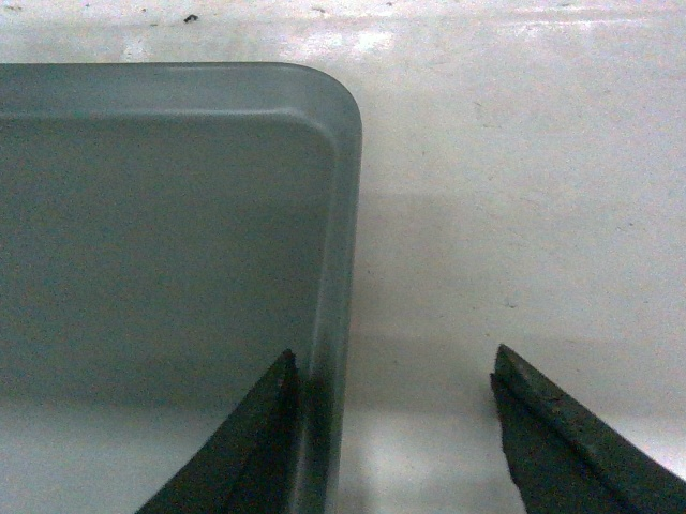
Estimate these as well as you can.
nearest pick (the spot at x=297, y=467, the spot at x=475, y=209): spot at x=297, y=467
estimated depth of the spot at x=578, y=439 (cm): 7
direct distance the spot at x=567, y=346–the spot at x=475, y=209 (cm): 5
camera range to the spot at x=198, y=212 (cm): 14
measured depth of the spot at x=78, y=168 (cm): 15
